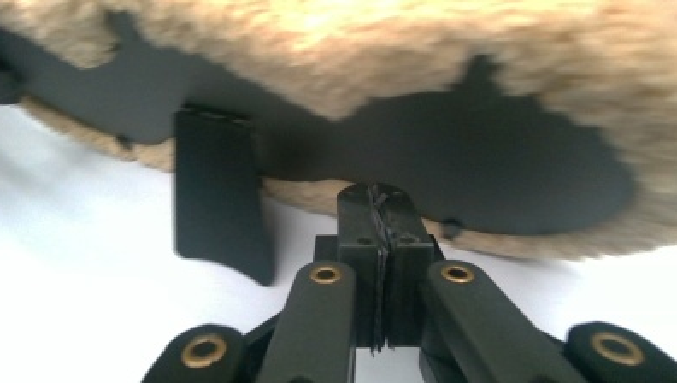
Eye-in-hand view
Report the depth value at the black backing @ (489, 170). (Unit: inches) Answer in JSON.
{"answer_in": 4.2}
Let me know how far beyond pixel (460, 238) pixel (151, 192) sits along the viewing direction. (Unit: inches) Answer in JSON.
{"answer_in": 1.3}
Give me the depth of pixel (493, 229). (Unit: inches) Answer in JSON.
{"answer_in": 6.1}
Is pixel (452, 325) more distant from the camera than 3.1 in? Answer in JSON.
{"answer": false}
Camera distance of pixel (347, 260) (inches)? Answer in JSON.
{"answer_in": 3.1}
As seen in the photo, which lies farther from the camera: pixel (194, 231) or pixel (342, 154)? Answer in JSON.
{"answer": "pixel (194, 231)"}
